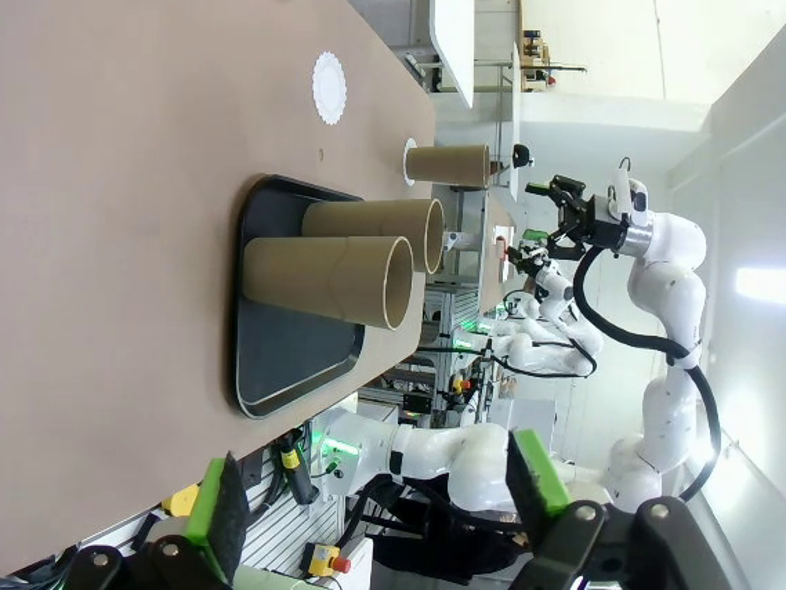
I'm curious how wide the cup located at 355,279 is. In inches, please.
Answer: 2.8
